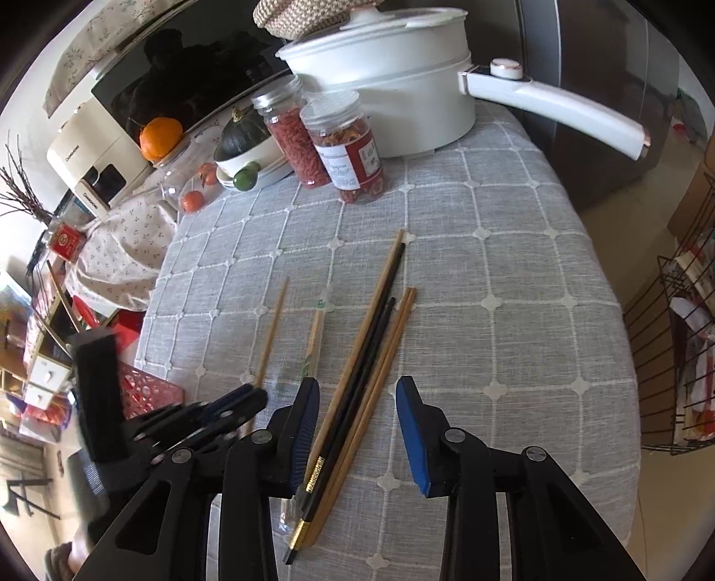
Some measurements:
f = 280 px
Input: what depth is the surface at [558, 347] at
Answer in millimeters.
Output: 171 millimeters
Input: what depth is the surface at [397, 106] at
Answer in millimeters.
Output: 221 millimeters
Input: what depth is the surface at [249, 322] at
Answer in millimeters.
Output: 269 millimeters
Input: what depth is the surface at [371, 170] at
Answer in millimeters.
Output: 253 millimeters
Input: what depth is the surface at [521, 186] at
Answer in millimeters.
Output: 234 millimeters
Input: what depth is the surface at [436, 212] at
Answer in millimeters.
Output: 254 millimeters
